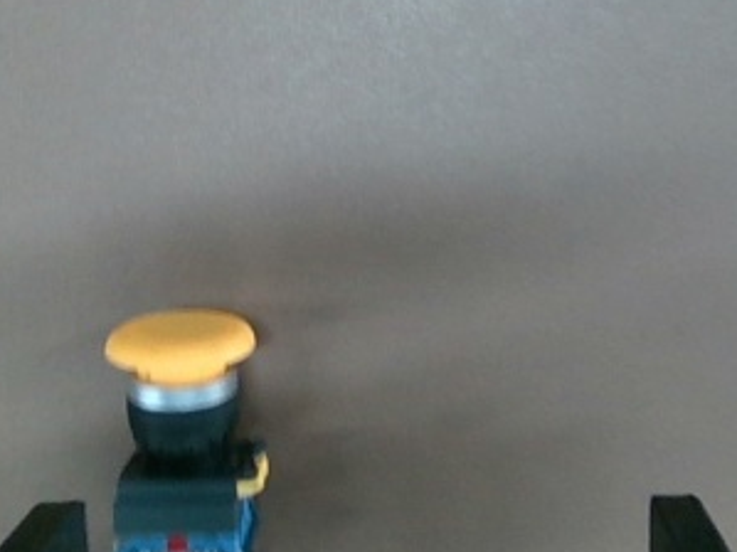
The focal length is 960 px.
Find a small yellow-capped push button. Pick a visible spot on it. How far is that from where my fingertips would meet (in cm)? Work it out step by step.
Where the fingertips would meet: at (368, 516), depth ≈ 16.4 cm
Small yellow-capped push button: at (183, 348), depth ≈ 24.6 cm
Ahead = object depth − fingertip depth = 24.6 − 16.4 = 8.2 cm
Right of the fingertips ≈ -5.3 cm
Down from the fingertips ≈ -1.3 cm
Distance = √(ahead² + right² + down²) = √(8.2² + (-5.3)² + (-1.3)²) = 9.8 cm
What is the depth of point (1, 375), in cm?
27.2
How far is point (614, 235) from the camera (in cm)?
27.6
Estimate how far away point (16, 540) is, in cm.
13.4
